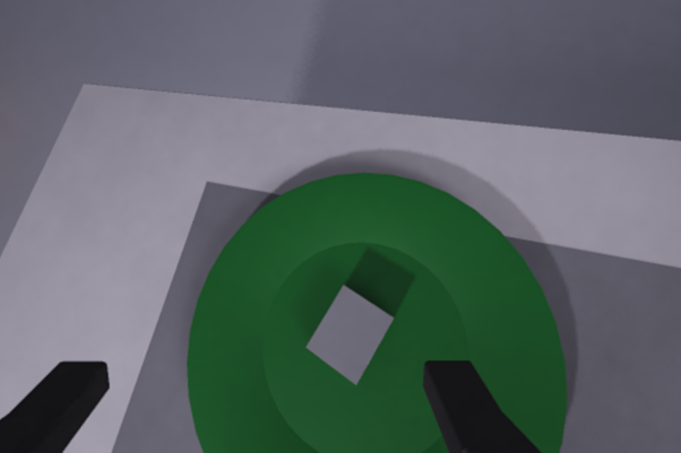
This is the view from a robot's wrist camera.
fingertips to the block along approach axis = 143 mm
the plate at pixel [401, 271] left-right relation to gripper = Right
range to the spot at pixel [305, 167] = 314 mm
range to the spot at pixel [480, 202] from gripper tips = 236 mm
